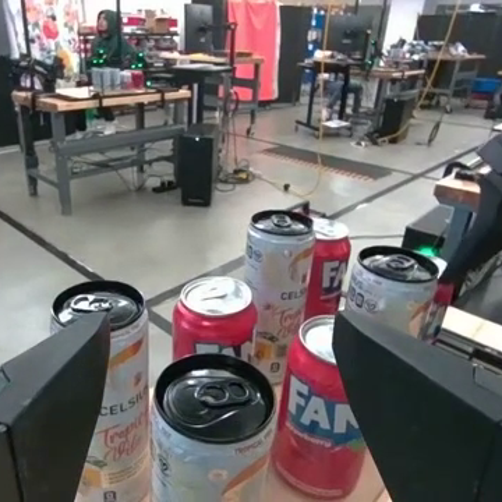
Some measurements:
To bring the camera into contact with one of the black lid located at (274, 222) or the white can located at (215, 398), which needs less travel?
the white can
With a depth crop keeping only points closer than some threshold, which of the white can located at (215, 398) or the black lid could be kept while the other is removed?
the white can
